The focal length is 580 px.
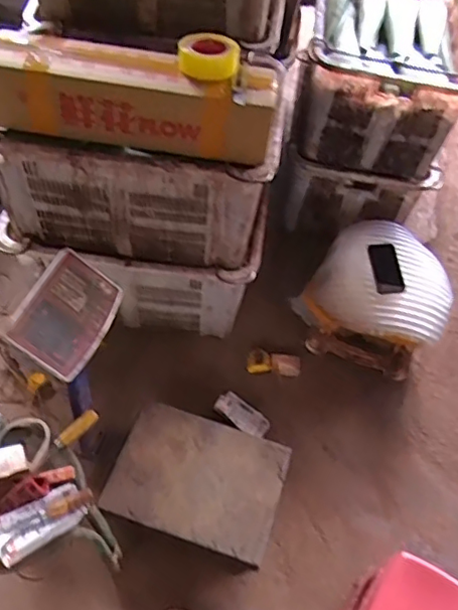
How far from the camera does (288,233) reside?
2.13 m

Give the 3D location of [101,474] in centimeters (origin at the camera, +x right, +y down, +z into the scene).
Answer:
(-32.5, 43.1, 150.7)

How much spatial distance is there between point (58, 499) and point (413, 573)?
2.439ft

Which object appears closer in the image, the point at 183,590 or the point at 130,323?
the point at 183,590

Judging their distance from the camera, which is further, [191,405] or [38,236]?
[191,405]

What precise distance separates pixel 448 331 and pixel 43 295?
1484 millimetres

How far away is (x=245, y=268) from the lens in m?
1.55

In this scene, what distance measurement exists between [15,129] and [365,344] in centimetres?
115.8

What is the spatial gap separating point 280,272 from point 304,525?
89.9 cm

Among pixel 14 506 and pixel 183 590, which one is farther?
pixel 183 590

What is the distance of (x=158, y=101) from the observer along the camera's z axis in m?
1.17

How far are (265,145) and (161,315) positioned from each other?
693 mm

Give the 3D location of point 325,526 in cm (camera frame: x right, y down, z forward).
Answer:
(26.1, 59.8, 158.1)

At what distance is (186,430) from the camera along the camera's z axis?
1.54m

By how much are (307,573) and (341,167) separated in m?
1.22

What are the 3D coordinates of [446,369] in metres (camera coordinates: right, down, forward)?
(0.730, 0.218, 1.940)

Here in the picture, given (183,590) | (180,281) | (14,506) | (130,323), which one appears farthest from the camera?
(130,323)

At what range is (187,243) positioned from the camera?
4.839ft

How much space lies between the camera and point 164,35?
1.57 meters

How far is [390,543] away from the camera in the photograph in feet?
5.19

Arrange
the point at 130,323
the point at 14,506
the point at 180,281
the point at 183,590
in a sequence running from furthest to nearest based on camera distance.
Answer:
the point at 130,323, the point at 180,281, the point at 183,590, the point at 14,506

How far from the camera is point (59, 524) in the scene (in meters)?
1.12

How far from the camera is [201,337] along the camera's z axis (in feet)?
5.98
